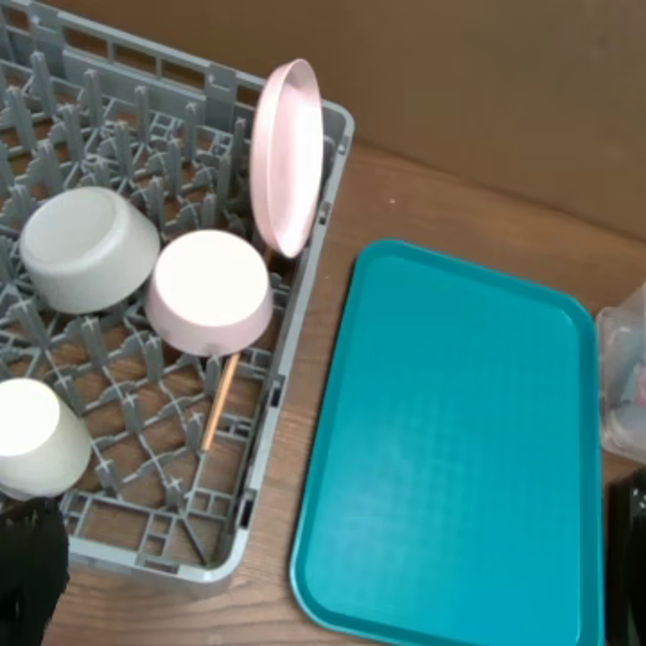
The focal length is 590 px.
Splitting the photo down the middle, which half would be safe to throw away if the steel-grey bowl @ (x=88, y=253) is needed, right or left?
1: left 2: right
2: right
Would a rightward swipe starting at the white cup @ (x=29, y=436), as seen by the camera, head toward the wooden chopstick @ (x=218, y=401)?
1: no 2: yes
2: yes
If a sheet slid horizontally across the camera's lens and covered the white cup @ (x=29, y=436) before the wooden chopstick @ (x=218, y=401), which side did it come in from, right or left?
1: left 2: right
1: left
